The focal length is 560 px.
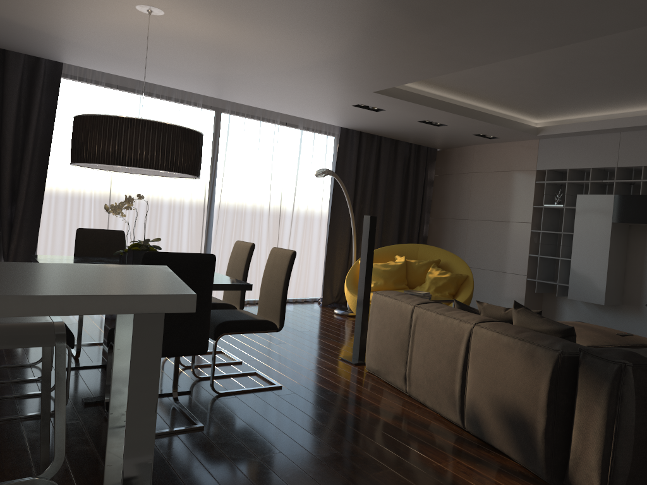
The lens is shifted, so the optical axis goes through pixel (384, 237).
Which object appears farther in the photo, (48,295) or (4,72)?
(4,72)

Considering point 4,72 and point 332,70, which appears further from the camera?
point 4,72

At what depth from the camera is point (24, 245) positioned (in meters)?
5.55

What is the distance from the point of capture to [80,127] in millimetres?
3409

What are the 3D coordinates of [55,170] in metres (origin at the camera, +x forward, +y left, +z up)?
(5.80, 3.43, 0.70)

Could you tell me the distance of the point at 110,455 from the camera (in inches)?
68.3

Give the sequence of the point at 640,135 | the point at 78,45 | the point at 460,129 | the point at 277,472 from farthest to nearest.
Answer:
1. the point at 460,129
2. the point at 640,135
3. the point at 78,45
4. the point at 277,472

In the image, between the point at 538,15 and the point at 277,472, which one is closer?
the point at 277,472

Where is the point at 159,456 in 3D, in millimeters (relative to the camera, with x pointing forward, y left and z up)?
(2653, 1075, -1050)

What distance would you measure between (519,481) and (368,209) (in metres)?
5.81

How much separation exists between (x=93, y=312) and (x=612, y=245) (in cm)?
623

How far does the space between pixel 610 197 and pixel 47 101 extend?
20.1 feet

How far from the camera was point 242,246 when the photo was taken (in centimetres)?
458

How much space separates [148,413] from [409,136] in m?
7.00

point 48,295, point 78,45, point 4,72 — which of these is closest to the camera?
point 48,295

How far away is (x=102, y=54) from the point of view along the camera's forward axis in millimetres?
4946

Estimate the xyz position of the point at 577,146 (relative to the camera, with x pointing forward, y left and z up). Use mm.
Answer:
(6816, -2370, 1106)

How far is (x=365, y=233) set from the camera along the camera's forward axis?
190 inches

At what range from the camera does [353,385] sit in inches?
161

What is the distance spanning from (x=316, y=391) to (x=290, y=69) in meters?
2.77

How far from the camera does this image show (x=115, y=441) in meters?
1.74

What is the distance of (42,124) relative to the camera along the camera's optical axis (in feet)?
18.3

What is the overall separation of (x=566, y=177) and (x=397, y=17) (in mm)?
4544
